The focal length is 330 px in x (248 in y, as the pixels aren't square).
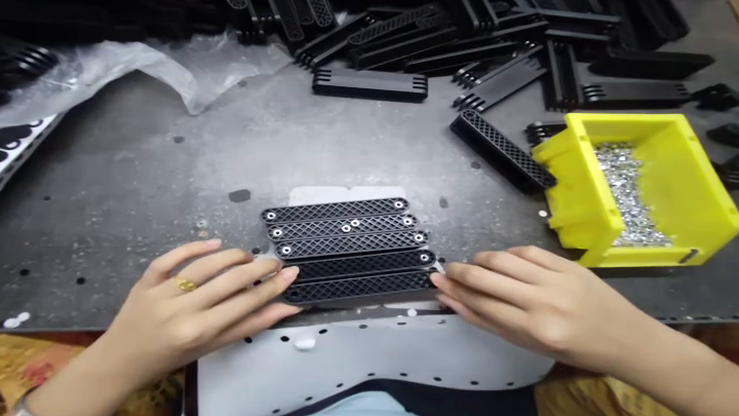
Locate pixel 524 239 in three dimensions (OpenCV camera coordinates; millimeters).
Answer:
(155, 40, 353)

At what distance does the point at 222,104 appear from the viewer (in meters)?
0.344

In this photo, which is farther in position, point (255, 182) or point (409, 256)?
point (255, 182)

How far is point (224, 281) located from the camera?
21.5 centimetres

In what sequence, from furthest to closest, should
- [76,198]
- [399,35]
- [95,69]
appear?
[399,35] → [76,198] → [95,69]

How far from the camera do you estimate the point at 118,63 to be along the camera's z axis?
0.845 feet

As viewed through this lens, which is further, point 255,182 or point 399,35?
point 399,35

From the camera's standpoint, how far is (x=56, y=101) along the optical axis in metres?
0.255

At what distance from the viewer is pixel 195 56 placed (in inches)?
13.65

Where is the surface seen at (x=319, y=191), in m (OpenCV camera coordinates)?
(-0.052, -0.022, 0.331)

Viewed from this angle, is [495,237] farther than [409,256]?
Yes

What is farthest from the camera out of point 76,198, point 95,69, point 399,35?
point 399,35

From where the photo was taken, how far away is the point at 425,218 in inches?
13.47

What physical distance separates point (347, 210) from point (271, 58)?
0.269m

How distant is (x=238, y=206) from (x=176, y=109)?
166 mm

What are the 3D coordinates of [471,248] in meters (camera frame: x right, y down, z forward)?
(0.099, 0.052, 0.341)

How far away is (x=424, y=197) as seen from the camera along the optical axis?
34.9 centimetres

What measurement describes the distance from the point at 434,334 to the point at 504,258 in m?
0.131

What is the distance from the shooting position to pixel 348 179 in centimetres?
34.0

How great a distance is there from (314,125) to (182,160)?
14.9 cm

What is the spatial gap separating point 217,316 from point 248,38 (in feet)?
1.294

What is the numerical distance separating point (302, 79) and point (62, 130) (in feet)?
0.889

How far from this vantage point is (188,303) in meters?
0.205
